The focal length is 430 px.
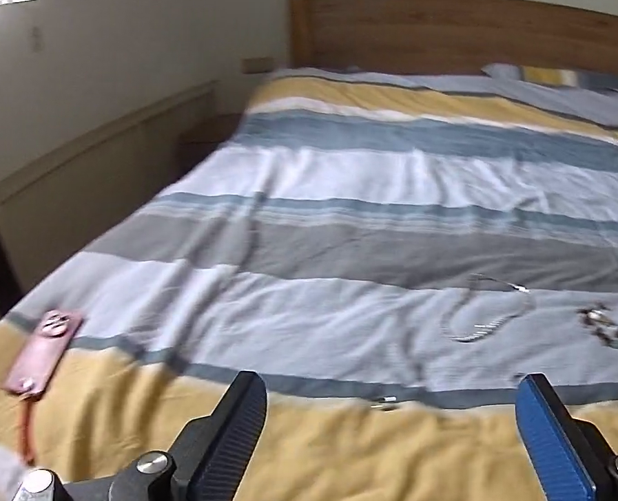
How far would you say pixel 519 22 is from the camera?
1530 millimetres

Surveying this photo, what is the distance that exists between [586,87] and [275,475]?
6.179 feet

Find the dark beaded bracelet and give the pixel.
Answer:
(603, 325)

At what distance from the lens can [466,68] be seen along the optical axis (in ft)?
5.58

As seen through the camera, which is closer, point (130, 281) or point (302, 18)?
point (130, 281)

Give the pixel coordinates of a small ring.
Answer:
(384, 404)

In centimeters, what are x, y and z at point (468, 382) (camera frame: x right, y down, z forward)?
(16.5, 14.0, 41.0)

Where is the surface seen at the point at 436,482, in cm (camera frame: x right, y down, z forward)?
(10.2, 20.1, 31.4)

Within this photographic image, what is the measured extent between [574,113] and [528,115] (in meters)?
0.25

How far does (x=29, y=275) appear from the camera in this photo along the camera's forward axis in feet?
3.74

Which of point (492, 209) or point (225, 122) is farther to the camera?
point (225, 122)

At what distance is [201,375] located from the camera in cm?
45.5

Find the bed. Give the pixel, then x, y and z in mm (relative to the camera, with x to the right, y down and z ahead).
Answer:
(451, 184), at (299, -142, 859)

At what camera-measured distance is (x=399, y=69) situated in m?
1.80

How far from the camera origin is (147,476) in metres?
0.07

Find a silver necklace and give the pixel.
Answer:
[486, 312]

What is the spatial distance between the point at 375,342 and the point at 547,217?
467 mm

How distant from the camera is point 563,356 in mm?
412

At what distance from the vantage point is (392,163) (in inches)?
39.22

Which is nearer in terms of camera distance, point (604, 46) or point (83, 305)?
point (83, 305)

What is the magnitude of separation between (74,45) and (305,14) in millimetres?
1082
